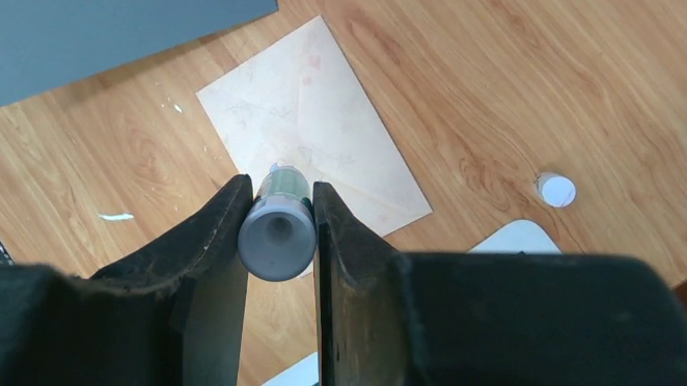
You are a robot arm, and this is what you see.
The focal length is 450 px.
How wide must the gripper open to fit around the white cap in cm? Digits only.
=> 2.2
What's the range from the camera to the grey envelope in cm? Digits only.
=> 31.3
Find the depth of the white cap. In cm, please. Digits only.
=> 27.9
